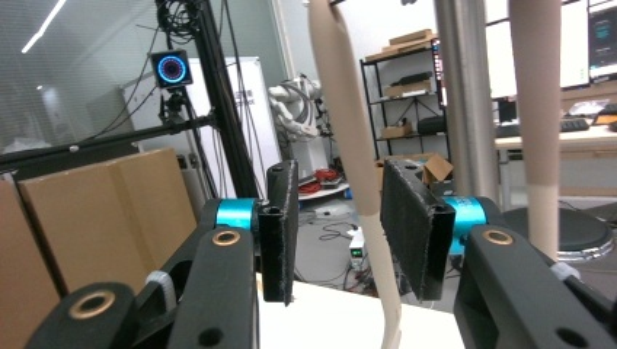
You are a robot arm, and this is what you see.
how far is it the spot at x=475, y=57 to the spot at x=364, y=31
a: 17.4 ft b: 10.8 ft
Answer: b
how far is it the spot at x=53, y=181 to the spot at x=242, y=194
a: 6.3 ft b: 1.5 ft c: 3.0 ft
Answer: c
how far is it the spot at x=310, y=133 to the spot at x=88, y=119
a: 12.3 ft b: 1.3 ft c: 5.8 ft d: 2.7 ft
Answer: c
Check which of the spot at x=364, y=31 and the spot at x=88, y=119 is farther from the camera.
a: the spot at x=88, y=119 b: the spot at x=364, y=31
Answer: b
